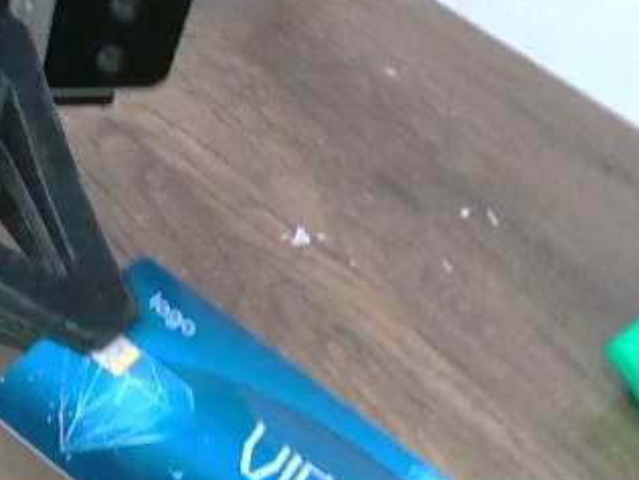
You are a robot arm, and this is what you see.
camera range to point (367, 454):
17 centimeters
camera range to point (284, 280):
42 centimeters
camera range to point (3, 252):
15 centimeters
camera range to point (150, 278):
17 centimeters
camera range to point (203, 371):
16 centimeters
